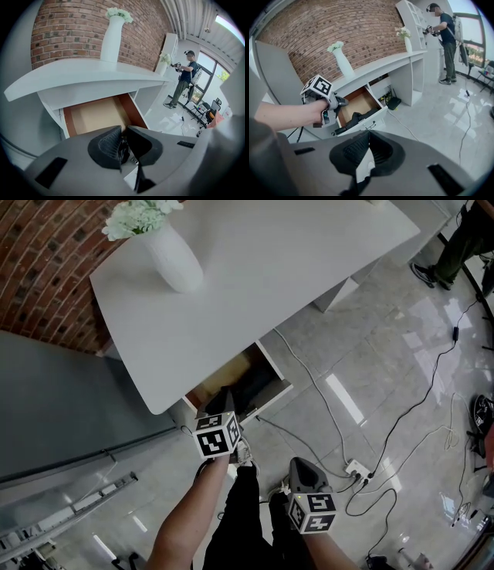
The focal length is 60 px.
please estimate depth for the black umbrella at (356, 117)
a) 9 in
b) 14 in

b

Between the black umbrella at (356, 117) and the open drawer at (362, 124), how far is it?
a) 3 in
b) 2 in

a

Quick one: depth of the open drawer at (362, 124)?
a) 1 in
b) 5 in
c) 11 in
d) 2 in

c

